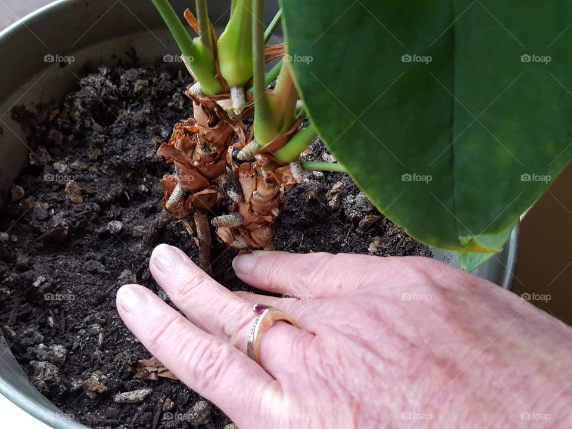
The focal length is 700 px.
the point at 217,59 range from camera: 243 millimeters
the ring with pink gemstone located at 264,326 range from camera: 257 millimeters
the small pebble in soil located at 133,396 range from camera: 286 millimeters
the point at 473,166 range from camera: 176 millimeters
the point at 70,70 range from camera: 356 millimeters
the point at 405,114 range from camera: 176 millimeters
